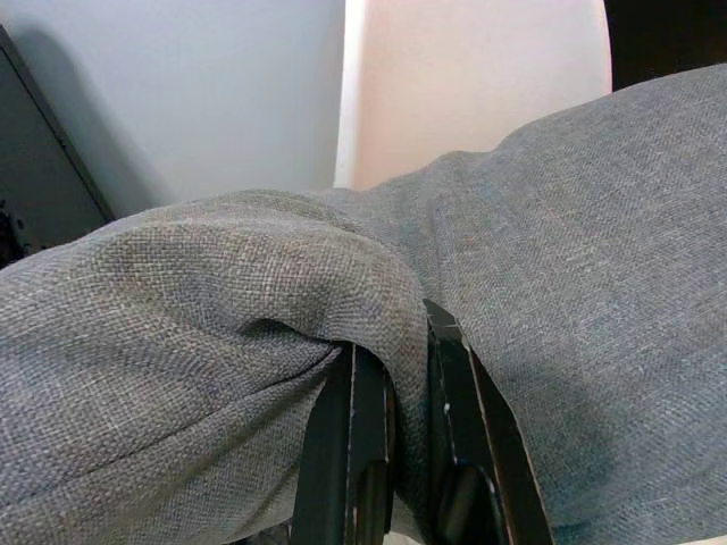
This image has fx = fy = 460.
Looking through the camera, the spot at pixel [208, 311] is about 8.3 cm away.
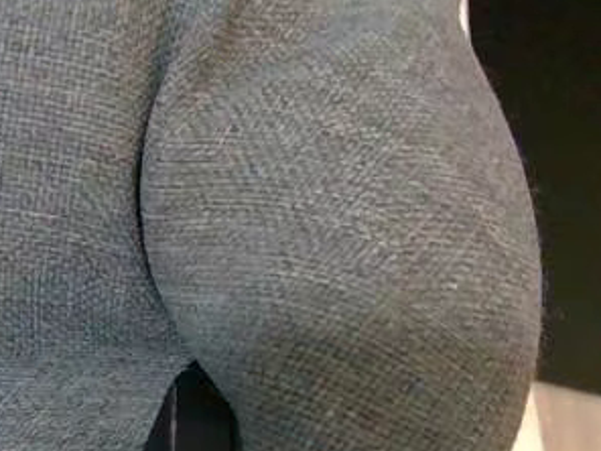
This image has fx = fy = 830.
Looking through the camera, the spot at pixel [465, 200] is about 9.6 cm away.
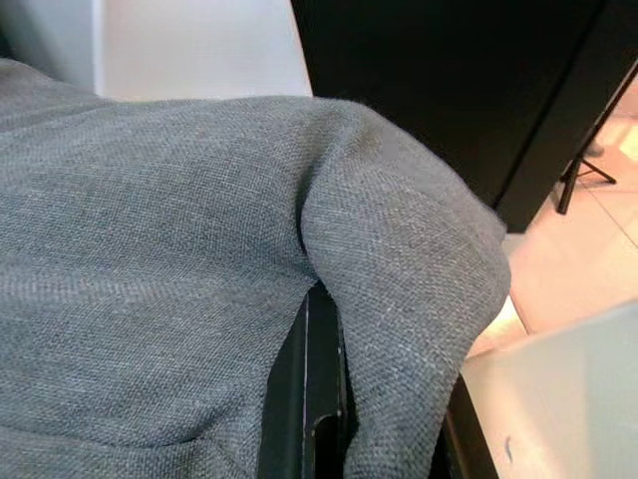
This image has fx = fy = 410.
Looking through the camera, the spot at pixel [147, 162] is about 10.5 cm away.
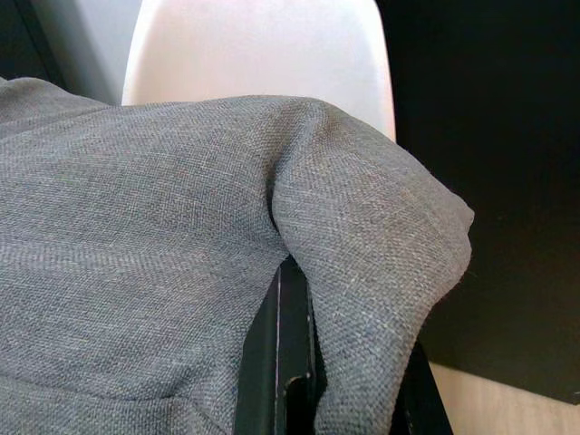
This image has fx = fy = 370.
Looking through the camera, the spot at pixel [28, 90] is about 16.9 cm away.
